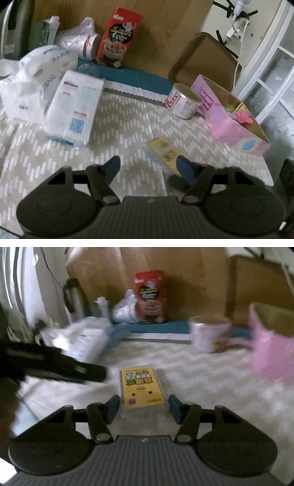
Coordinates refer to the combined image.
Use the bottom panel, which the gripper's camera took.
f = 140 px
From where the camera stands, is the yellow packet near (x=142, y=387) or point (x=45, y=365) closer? point (x=45, y=365)
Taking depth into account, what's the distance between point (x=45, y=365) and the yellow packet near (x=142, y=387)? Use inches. Roughly 3.9 in in a straight line.
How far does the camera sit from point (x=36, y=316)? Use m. 0.632 m or so.
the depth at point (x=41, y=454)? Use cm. 3.5 cm from the camera.
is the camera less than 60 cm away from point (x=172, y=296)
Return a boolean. True
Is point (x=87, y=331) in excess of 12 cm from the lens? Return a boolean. True
